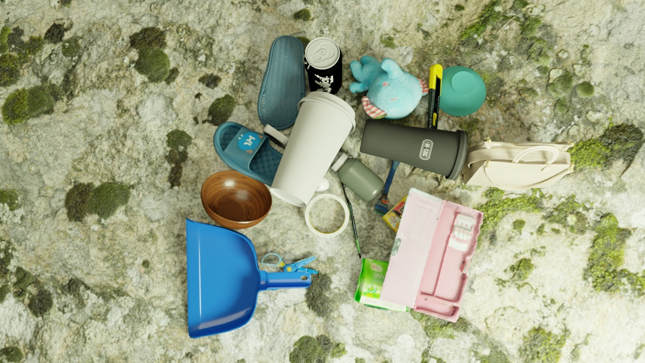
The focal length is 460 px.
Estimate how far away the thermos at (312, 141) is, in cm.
95.8
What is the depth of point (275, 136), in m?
1.01
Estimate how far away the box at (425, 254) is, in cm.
92.8
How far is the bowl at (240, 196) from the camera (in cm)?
97.4
